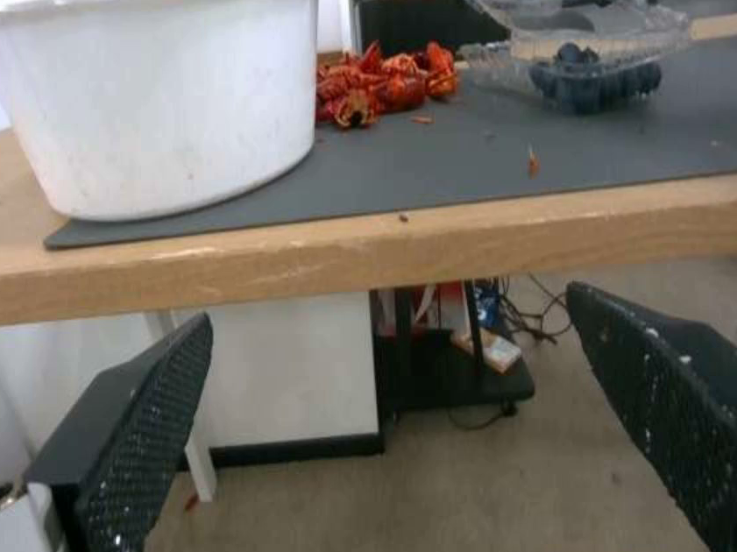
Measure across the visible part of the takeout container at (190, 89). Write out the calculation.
Physical size ≈ 17.7 cm
Opposite edges: (10, 117), (315, 70)
Size in pixels = sqrt((315 - 10)^2 + (117 - 70)^2) = 309 px
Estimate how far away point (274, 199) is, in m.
0.254
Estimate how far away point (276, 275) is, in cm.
21.6
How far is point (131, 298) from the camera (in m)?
0.223
